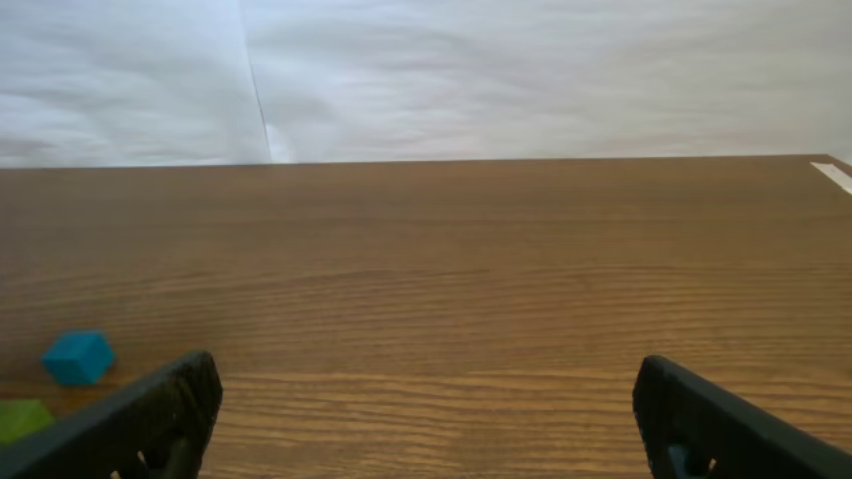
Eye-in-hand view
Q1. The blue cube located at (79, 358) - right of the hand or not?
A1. No.

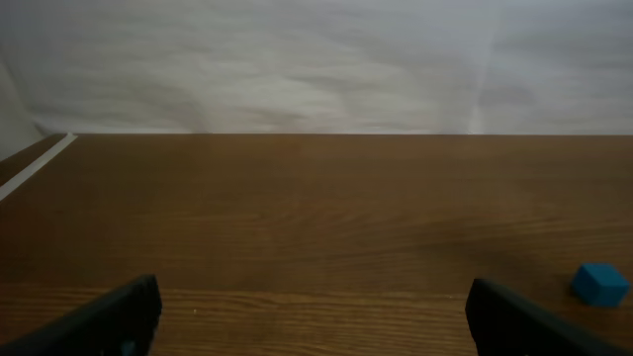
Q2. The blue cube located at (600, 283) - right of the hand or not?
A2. Yes.

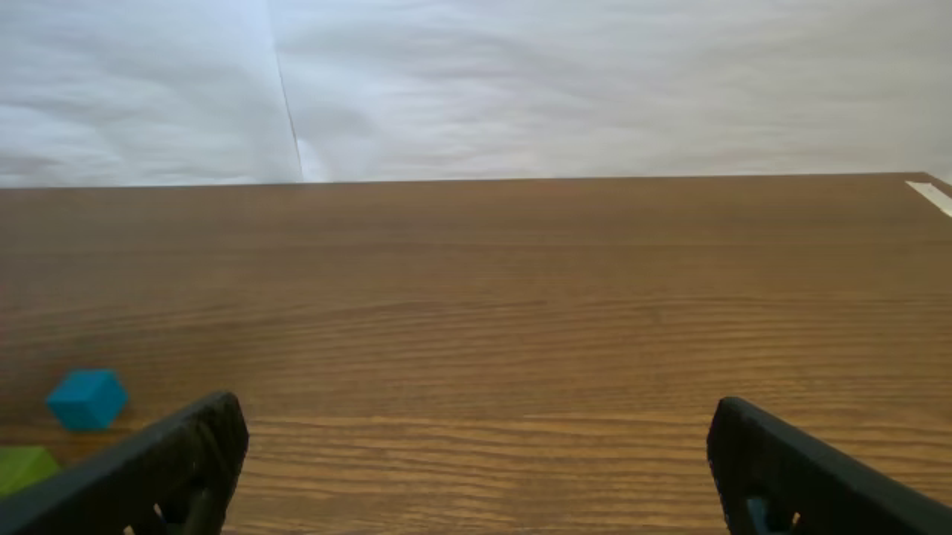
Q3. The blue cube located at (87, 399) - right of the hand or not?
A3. No.

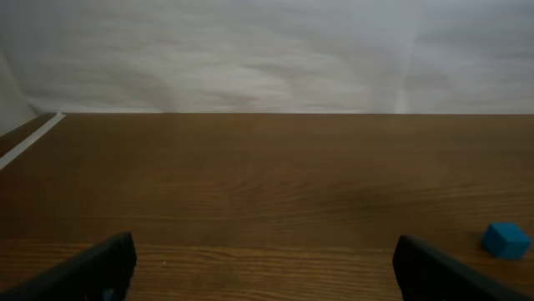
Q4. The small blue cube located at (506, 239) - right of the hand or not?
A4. Yes.

